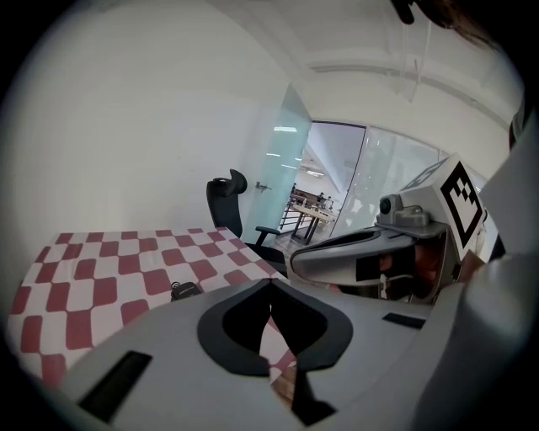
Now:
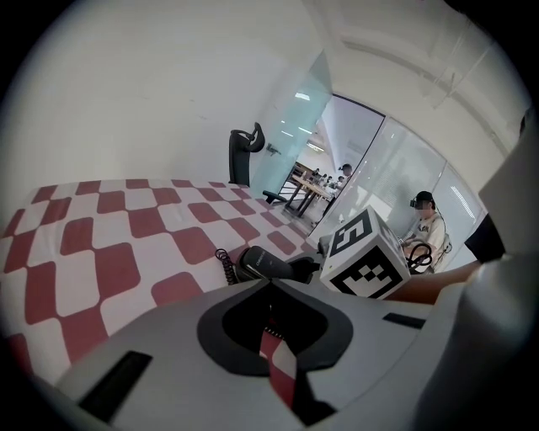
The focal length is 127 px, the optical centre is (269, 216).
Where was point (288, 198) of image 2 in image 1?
[292, 228]
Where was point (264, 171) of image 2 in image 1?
[258, 207]
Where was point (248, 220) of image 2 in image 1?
[211, 261]
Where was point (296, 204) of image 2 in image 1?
[303, 233]
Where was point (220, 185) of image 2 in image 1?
[197, 231]
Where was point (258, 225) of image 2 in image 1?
[219, 265]
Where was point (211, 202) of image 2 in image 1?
[183, 247]
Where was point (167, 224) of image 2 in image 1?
[142, 266]
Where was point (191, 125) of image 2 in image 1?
[182, 177]
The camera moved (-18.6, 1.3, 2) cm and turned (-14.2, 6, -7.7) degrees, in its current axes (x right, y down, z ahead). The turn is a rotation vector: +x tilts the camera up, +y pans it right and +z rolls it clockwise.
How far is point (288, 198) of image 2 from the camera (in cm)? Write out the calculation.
In image 1: (292, 228)
Lens distortion: small
Without the rotation = (292, 228) rotated by (14.2, -6, 7.7) degrees = (279, 199)
Parallax in x = 279 − 288 = -9 px, too small to triangulate
Estimated depth ≈ 330.3 cm
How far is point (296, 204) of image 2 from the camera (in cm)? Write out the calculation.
In image 1: (303, 233)
Lens distortion: small
Without the rotation = (303, 233) rotated by (14.2, -6, 7.7) degrees = (288, 205)
Parallax in x = 288 − 296 = -8 px, too small to triangulate
Estimated depth ≈ 344.1 cm
